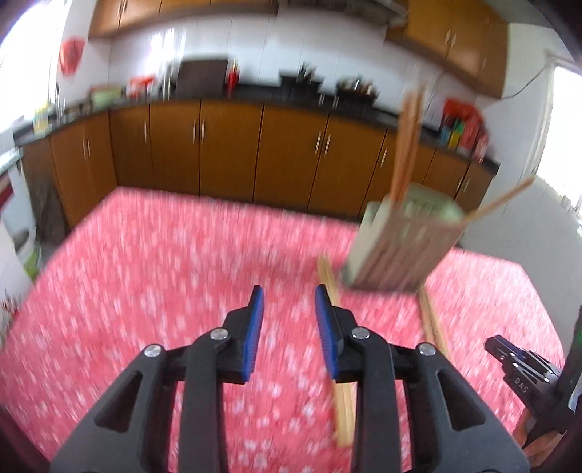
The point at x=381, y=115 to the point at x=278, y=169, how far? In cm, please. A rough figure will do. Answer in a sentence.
They're about 105 cm apart.
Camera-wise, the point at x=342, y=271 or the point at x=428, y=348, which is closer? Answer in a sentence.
The closer one is the point at x=428, y=348.
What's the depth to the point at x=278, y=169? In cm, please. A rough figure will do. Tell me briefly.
About 135 cm from the camera.
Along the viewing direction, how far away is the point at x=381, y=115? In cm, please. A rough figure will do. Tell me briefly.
156 cm from the camera.
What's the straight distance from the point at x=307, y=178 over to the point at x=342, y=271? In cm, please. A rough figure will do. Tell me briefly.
Straight line: 115 cm.
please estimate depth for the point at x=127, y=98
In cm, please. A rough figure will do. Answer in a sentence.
I'd estimate 114 cm.
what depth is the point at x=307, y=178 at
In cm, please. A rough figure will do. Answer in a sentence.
The depth is 139 cm.
